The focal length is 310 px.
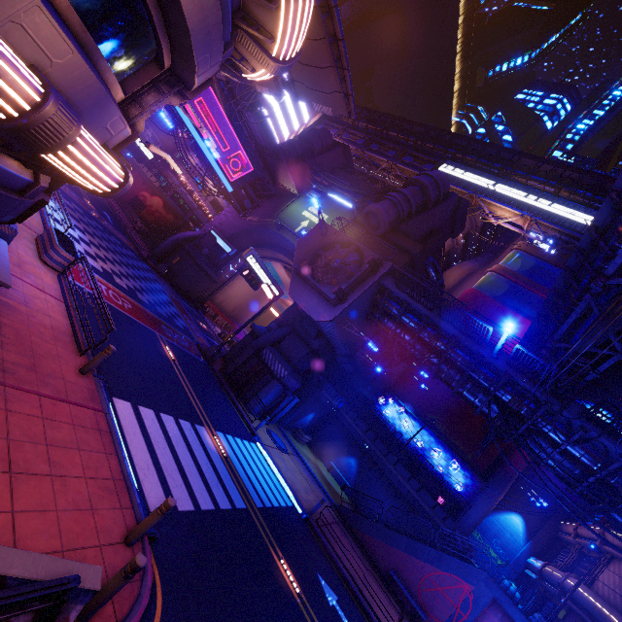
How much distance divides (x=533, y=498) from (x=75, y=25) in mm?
44158

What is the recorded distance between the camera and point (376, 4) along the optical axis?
71000 mm

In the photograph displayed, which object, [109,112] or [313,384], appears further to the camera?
[313,384]

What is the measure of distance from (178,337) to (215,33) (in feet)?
58.6

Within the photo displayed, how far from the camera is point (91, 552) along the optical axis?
5.34m

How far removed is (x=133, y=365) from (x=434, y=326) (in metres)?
15.7

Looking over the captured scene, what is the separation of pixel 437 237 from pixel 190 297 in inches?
1073

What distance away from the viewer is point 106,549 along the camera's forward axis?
5594 mm

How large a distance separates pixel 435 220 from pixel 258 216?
18.9m

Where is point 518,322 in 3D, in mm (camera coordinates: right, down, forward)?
(24081, 1297, 36094)

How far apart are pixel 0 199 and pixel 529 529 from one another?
44808mm

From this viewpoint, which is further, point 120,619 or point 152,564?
point 152,564

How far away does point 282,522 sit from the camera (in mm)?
12945

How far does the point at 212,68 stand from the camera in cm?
650

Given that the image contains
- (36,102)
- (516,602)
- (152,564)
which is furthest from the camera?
(516,602)

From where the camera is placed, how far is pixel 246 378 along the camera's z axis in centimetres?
2142

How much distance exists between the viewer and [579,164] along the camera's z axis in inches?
2810

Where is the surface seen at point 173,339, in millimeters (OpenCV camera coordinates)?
(-8526, 1777, 19281)

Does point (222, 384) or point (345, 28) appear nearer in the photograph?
point (222, 384)

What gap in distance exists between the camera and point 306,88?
13266mm

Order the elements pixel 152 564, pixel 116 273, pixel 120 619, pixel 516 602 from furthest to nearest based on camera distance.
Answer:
pixel 516 602 > pixel 116 273 > pixel 152 564 > pixel 120 619

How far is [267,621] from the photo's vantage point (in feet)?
26.1

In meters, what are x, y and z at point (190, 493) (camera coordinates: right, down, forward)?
(-3.57, 5.42, 9.24)
